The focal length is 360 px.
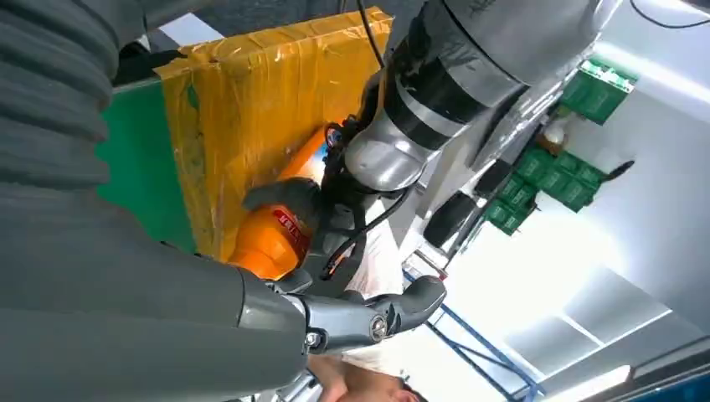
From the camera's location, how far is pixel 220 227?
50.6 cm

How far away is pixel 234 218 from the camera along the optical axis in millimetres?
515

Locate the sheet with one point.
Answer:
(269, 126)

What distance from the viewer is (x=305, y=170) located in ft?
1.681

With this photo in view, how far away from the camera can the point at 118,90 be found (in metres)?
0.287

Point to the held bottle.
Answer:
(275,241)

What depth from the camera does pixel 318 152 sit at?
50.9 cm

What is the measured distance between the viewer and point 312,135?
0.520m

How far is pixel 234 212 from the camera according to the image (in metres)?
0.505
